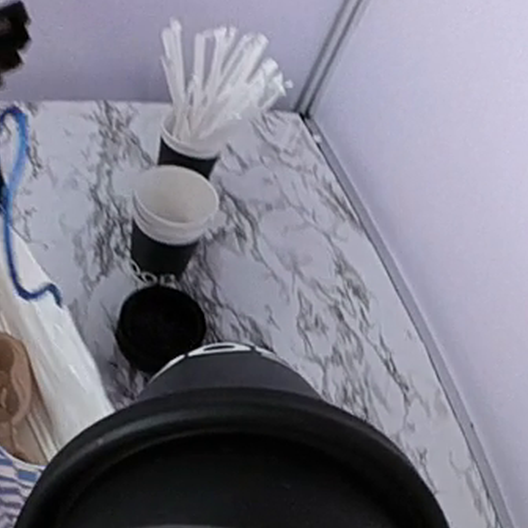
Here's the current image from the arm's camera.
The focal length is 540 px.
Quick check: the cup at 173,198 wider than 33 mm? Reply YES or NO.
YES.
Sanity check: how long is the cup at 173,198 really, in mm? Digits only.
125
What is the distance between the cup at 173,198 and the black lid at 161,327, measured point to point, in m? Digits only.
0.134
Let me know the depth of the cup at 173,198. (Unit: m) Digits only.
0.541
